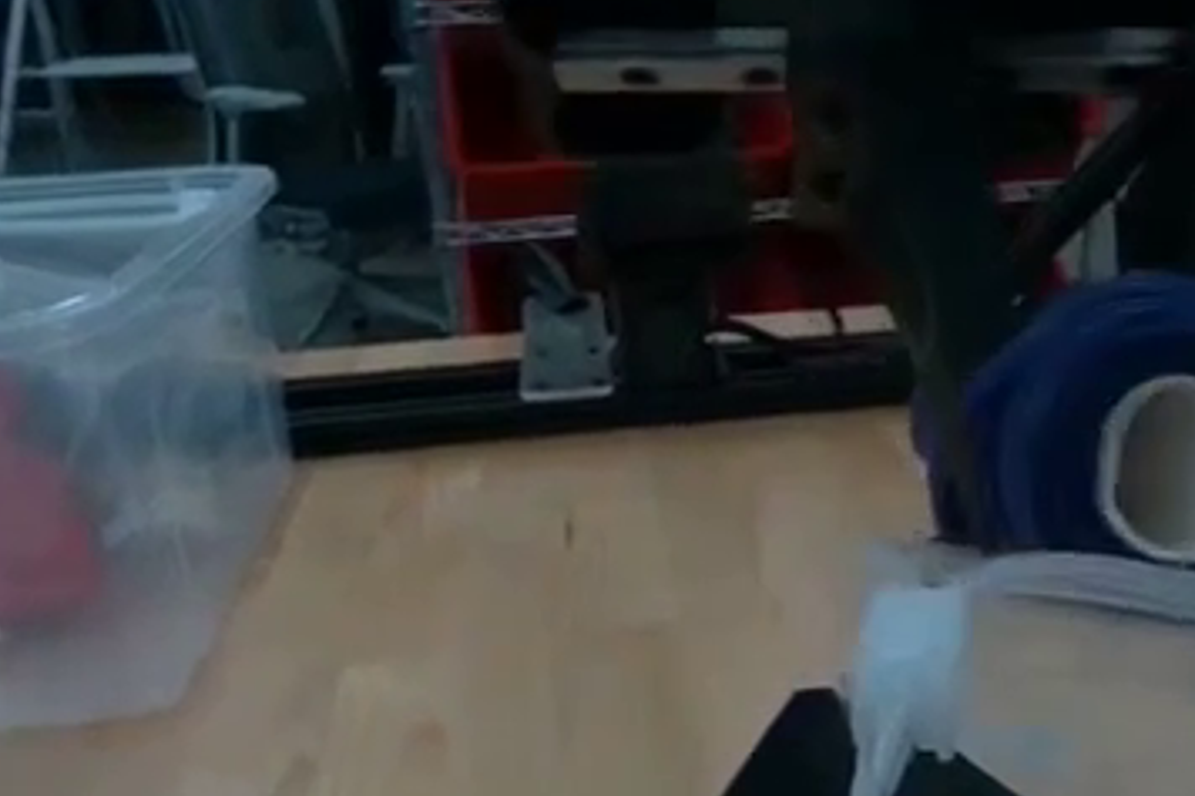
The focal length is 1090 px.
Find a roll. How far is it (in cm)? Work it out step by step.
Pixel: (1142, 404)
Edges: (1097, 552), (1134, 273)
Size in the image = sqrt((1134 - 1097)**2 + (552 - 273)**2) = 281 px
Physical size ~ 3.4 cm
Distance from the camera = focal length * physical size / size in the image = 1090 * 3.4 / 281 = 13.2 cm
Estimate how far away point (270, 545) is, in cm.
48.4
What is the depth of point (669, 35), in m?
0.175
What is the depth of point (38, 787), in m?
0.346
